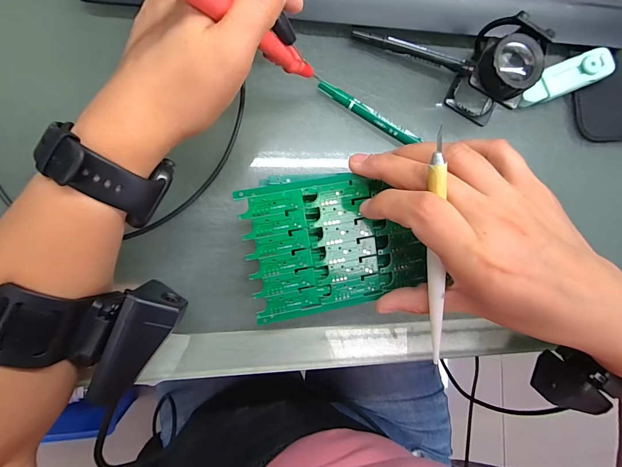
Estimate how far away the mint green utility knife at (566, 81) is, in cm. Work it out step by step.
Opposite edges: (519, 100), (615, 62)
Actual size across the line of sight ~ 8.6 cm
Size in the image = sqrt((615 - 519)**2 + (100 - 62)**2) = 103 px
Focal length ~ 340 px
Distance = focal length * actual size / size in the image = 340 * 8.6 / 103 = 28.4 cm
